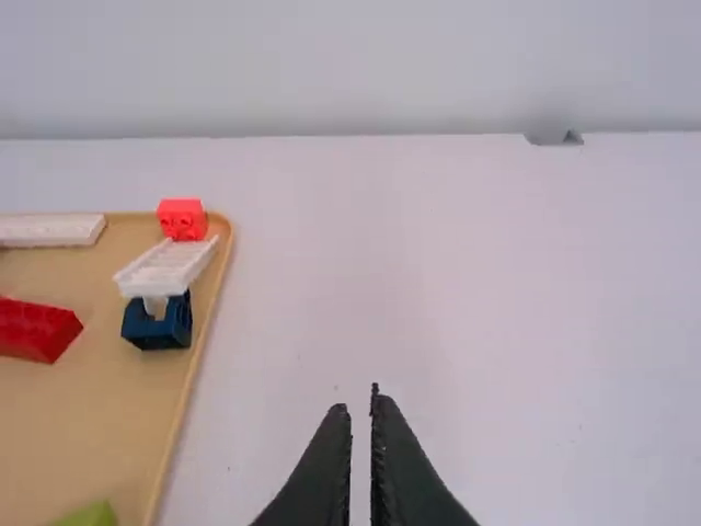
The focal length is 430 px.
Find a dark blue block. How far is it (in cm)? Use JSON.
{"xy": [158, 323], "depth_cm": 26.3}
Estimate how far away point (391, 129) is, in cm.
54.6
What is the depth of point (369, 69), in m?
0.497
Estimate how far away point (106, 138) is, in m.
0.541
